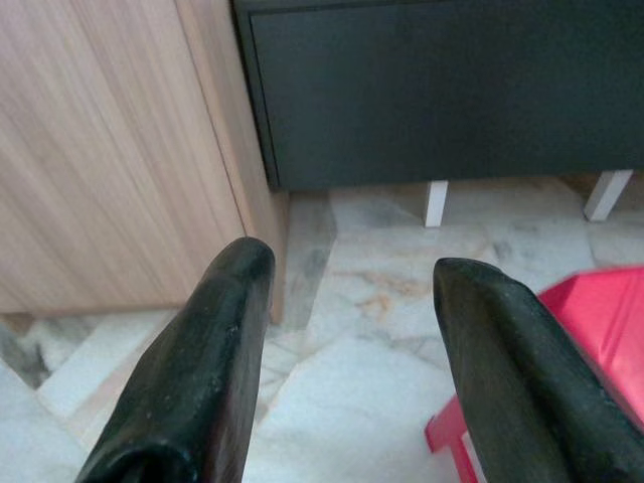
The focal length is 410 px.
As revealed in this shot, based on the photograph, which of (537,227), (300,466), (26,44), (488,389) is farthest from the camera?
(537,227)

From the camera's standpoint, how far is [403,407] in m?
0.720

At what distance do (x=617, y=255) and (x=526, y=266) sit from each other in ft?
0.692

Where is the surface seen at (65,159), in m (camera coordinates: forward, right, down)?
(0.552, -0.350, -0.108)

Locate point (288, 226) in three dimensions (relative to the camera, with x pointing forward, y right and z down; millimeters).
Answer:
(1032, -92, -31)

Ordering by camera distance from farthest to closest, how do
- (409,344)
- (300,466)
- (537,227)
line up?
(537,227) → (409,344) → (300,466)

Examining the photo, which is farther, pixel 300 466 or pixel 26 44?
pixel 300 466

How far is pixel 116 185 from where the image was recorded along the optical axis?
1.920ft

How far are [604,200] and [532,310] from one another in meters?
1.068

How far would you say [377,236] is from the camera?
1.014 m

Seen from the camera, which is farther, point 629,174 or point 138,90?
point 629,174

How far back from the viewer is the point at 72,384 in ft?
2.594

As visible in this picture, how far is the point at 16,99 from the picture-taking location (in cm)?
48.7

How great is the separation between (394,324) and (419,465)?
0.265 m

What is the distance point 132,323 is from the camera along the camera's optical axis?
880 mm

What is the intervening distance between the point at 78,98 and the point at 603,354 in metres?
0.592

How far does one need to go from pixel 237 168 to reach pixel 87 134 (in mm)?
194

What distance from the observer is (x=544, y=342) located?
63 millimetres

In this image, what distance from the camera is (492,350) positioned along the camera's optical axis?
2.79 inches

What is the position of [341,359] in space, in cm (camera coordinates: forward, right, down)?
(79.1, 3.2, 23.3)

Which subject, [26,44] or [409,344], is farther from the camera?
[409,344]

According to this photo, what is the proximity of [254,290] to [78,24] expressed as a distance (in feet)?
1.596

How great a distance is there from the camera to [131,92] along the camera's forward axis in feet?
1.587
